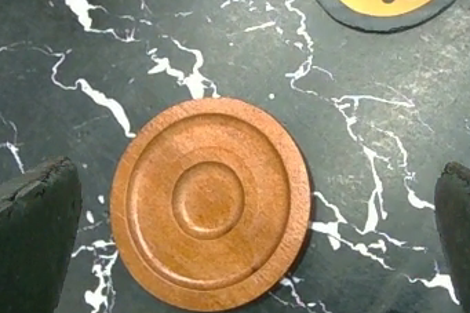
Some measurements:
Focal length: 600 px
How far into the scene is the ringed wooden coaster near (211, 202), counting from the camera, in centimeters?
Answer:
31.1 cm, roughly.
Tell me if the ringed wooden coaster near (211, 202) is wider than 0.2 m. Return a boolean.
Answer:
false
